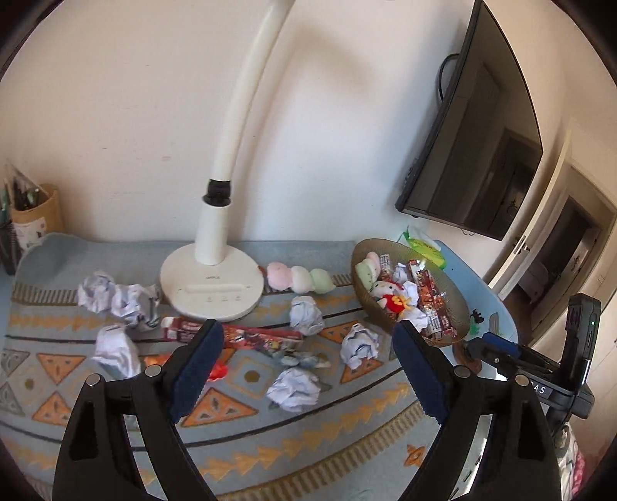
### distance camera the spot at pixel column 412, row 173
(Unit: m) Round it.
0.39 metres

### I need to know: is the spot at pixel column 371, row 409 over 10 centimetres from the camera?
Yes

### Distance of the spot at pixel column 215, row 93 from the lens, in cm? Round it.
25 centimetres

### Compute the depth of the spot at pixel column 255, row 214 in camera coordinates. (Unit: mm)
415 millimetres

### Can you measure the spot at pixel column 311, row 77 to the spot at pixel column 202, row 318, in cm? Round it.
38 centimetres

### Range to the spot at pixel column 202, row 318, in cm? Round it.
27 centimetres

